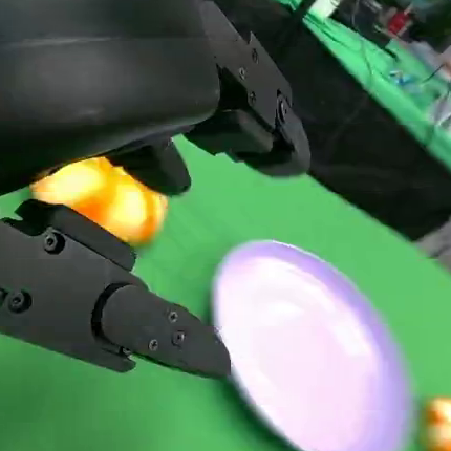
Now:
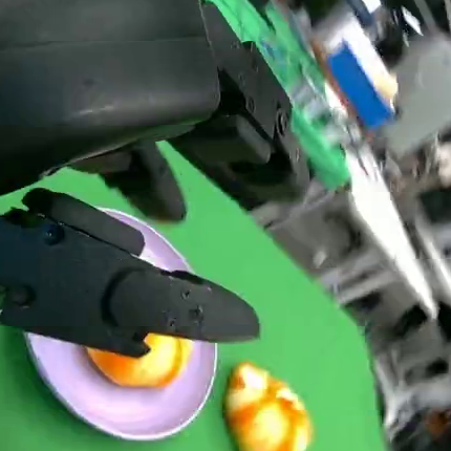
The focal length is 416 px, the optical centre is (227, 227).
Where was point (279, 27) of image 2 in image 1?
[404, 57]
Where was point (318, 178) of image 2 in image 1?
out of view
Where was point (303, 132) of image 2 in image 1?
out of view
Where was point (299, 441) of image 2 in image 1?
out of view
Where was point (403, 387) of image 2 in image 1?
out of view
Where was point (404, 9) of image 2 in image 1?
out of view
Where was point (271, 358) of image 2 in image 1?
out of view
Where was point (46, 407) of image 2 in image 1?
[248, 427]
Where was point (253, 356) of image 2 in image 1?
[447, 390]
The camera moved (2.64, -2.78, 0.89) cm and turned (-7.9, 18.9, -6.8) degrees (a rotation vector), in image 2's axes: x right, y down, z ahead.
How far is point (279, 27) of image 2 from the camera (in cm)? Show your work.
Same point in image 1: (404, 57)
Lens distortion: small
Corrected for the turn = (404, 57) rotated by (7.9, -18.9, 6.8) degrees = (284, 19)
Disparity in y = 19 - 27 = -8 px, too small to triangulate
Depth by eye ≈ 140.3 cm
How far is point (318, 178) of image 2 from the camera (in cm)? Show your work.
Same point in image 1: out of view, so can't triangulate
Depth by eye ≈ 107.8 cm
